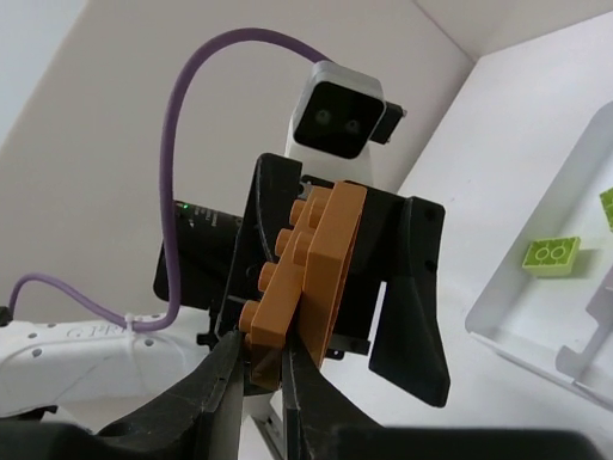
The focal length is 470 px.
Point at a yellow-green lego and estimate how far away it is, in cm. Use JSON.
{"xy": [551, 257], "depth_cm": 44.8}
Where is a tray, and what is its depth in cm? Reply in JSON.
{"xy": [577, 329], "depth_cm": 40.7}
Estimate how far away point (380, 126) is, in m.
0.265
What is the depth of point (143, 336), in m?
0.358
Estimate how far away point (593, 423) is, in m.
0.359
